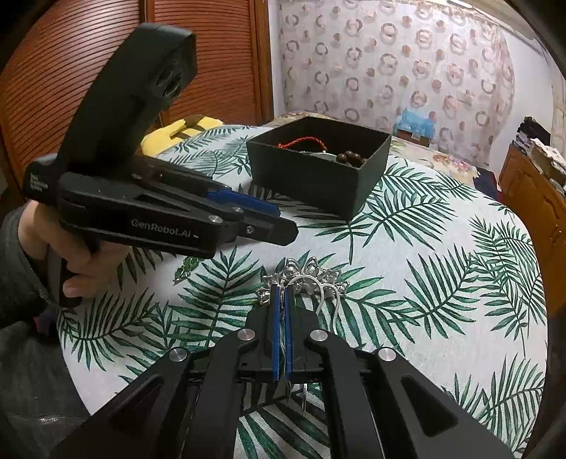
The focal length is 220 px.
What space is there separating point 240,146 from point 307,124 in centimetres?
12.9

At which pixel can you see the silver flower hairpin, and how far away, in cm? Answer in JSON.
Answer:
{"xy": [304, 279], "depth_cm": 15.2}

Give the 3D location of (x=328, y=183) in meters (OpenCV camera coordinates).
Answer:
(0.042, -0.049, 0.187)

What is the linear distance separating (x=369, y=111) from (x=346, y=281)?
2122mm

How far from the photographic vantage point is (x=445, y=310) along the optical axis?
0.412ft

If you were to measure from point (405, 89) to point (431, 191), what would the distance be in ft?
6.290

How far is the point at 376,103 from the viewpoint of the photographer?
5.248 ft

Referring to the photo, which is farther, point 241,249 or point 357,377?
point 241,249

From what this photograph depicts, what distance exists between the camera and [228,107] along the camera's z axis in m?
1.061

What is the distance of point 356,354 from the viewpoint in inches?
2.83

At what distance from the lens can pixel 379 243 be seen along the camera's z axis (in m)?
0.179

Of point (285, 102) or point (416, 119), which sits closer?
point (416, 119)

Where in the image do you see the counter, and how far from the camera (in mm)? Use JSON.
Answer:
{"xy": [442, 247], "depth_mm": 168}

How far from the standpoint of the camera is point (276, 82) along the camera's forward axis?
189.9 centimetres

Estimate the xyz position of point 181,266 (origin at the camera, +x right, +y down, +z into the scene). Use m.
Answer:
(-0.087, 0.024, 0.174)

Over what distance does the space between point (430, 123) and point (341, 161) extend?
75.91 inches

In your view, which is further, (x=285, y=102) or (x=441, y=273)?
(x=285, y=102)

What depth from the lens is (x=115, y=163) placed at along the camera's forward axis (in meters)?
0.085

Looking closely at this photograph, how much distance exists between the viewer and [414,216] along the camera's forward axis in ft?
0.658
